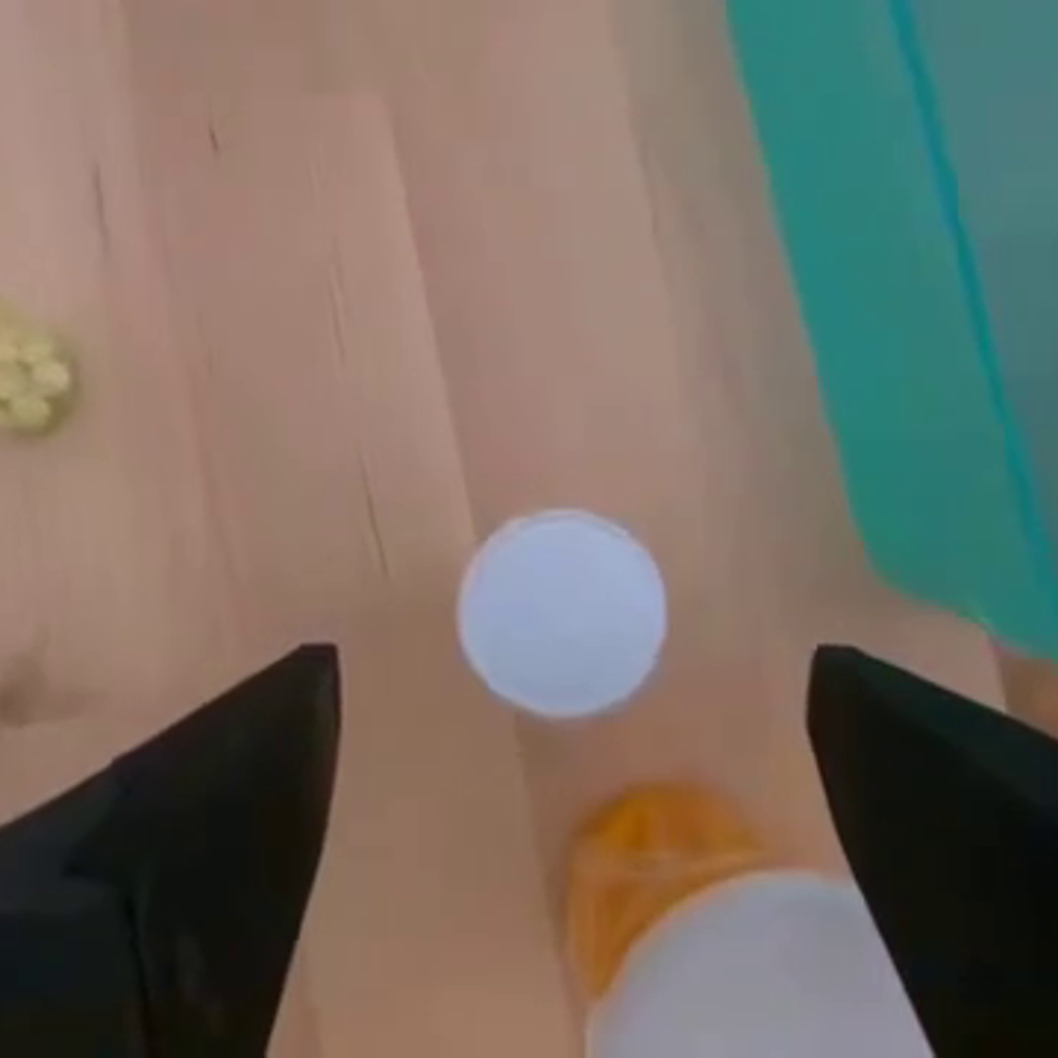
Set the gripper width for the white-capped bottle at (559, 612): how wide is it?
25 mm.

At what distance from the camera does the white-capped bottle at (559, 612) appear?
117 mm.

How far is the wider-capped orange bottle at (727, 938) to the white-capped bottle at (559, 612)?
42 mm.

